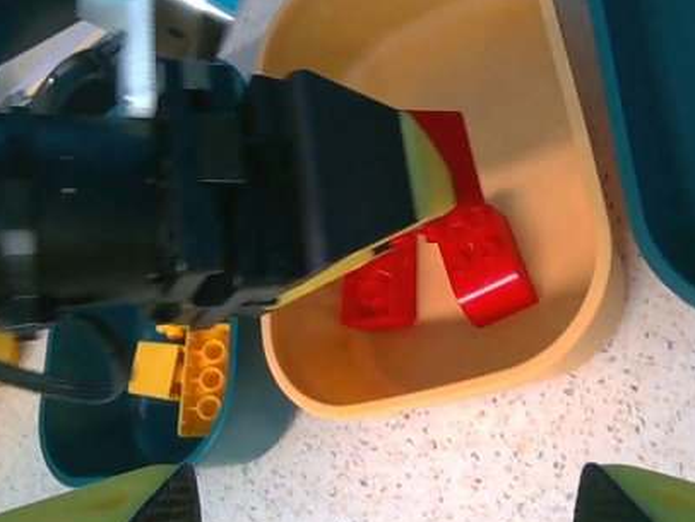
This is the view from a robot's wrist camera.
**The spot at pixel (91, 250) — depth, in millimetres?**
That's 169 millimetres.

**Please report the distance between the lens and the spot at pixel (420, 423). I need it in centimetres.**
The spot at pixel (420, 423) sits about 32.8 centimetres away.

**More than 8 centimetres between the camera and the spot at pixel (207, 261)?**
yes

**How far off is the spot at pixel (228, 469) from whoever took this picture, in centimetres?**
Depth: 39.5 centimetres.

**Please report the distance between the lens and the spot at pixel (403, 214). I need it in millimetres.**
196 millimetres, roughly.

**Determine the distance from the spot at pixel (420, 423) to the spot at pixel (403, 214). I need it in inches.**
Around 6.4 inches, point to point.

